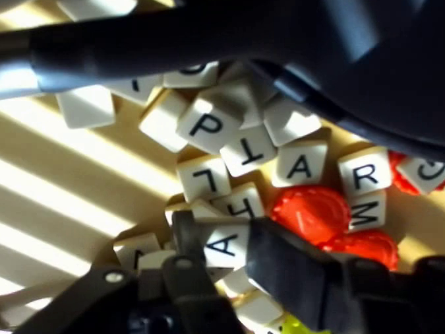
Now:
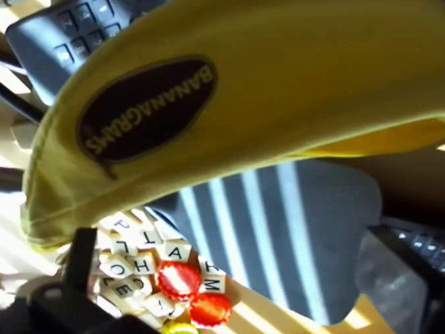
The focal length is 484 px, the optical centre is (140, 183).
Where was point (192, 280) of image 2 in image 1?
[334, 212]
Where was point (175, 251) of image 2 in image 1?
[300, 165]
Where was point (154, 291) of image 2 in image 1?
hidden
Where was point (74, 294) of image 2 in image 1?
on the gripper
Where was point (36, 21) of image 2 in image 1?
out of view
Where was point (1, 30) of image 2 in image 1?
out of view
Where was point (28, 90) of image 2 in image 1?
out of view
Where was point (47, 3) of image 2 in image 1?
out of view
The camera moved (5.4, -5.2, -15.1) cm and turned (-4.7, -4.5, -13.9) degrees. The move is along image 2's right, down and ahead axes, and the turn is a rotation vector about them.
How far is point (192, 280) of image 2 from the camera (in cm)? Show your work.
In image 1: (334, 212)
Lens distortion: small
With the camera's turn undone = (334, 212) rotated by (4.7, 4.5, 13.9) degrees = (370, 225)
Parallax in x = 370 − 192 = 178 px
Pixels from centre = 370 − 140 = 230 px
Depth = (focal length × move right − pixels from centre × move ahead) / parallax = (484 × 5.4 − 230 × (-15.1)) / 178 = (2613.6 − (-3473)) / 178 = 6086.6 / 178 = 34.2 cm
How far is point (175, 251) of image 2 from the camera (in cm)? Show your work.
In image 1: (300, 165)
Lens distortion: small
With the camera's turn undone = (300, 165) rotated by (4.7, 4.5, 13.9) degrees = (348, 169)
Parallax in x = 348 − 175 = 173 px
Pixels from centre = 348 − 140 = 208 px
Depth = (focal length × move right − pixels from centre × move ahead) / parallax = (484 × 5.4 − 208 × (-15.1)) / 173 = (2613.6 − (-3140.8)) / 173 = 5754.4 / 173 = 33.3 cm
